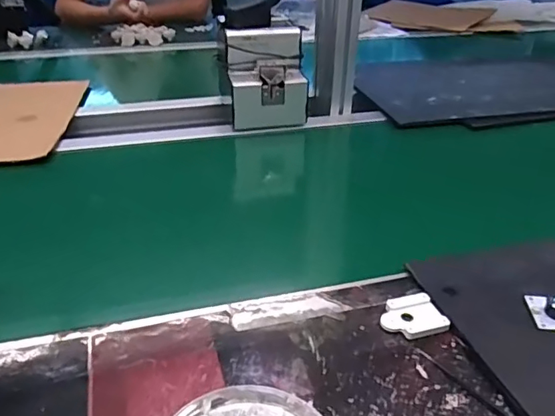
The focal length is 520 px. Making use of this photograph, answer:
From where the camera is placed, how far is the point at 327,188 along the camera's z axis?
1043mm

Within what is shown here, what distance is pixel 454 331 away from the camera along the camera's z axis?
451 mm

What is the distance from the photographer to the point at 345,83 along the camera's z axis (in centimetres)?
89.8

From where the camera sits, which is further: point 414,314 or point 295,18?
point 295,18

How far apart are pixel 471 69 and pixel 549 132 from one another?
15.37 inches

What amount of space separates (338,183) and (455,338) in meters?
0.59

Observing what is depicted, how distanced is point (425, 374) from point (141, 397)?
0.741 ft

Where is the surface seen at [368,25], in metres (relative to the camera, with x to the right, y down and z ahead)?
(0.269, -0.540, 1.530)

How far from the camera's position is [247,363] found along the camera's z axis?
426 mm

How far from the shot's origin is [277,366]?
0.42 meters

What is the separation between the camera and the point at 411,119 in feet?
2.88

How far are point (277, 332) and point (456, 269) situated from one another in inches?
7.93

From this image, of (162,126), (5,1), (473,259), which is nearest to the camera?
(473,259)

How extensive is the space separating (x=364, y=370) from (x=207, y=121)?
61.7 cm

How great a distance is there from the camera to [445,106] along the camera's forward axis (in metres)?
0.93

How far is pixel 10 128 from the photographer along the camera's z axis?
0.84 m

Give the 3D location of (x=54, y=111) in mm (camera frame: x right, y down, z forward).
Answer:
(-382, -165, 883)

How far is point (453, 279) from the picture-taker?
512 millimetres

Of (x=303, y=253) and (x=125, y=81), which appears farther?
(x=125, y=81)

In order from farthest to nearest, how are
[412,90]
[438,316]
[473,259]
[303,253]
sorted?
[303,253] > [412,90] > [473,259] > [438,316]

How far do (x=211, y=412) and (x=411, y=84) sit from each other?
840mm

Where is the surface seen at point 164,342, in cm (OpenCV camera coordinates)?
(-9.7, 11.6, 44.4)

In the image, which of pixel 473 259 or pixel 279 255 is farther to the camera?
pixel 279 255
